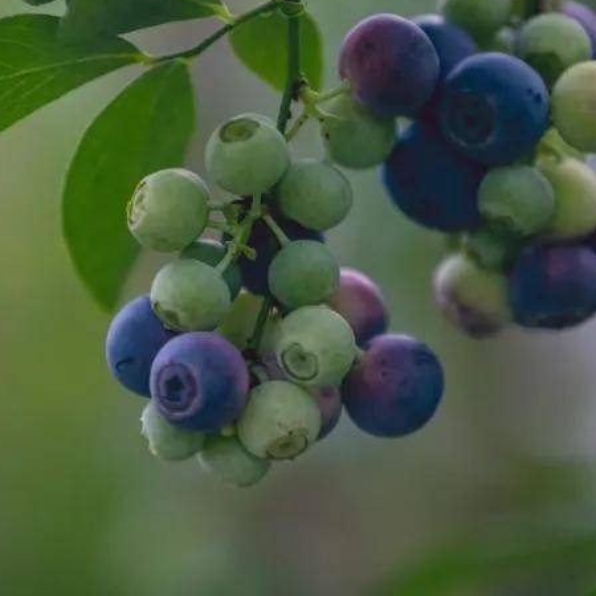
Estimate depth: the berry cluster seen at [503, 126]. Answer: 0.312 meters
Find the true width of the purple ripe blueberry seen at [493, 109]. Answer: 0.015 meters
Give your best guess for how wide the green unripe blueberry seen at [247, 154] is. Answer: 0.011 meters
How far from the camera would you say the purple ripe blueberry seen at [493, 109] is? Answer: 0.312 meters
